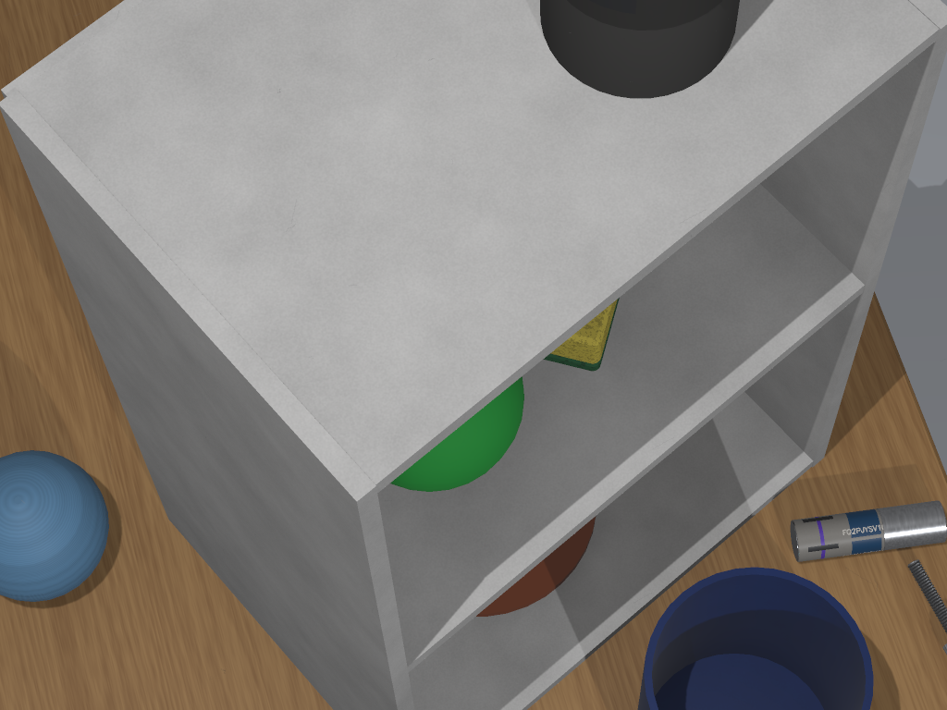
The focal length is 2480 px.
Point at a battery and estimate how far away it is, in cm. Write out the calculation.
Pixel: (868, 531)
Endpoints: (866, 510), (871, 551)
Apparent size = √((871 − 866)² + (551 − 510)²) = 41 px
Actual size ≈ 1.7 cm
Depth = focal length × actual size / apparent size = 2480 × 1.7 / 41 = 102.8 cm
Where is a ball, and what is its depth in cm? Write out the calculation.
Pixel: (48, 525)
Endpoints: (54, 454), (54, 597)
Apparent size = 597 − 454 = 143 px
Actual size ≈ 6.0 cm
Depth = focal length × actual size / apparent size = 2480 × 6.0 / 143 = 104.1 cm
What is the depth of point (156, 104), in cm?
74.5
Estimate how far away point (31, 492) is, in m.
1.03
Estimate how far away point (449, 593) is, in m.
0.88
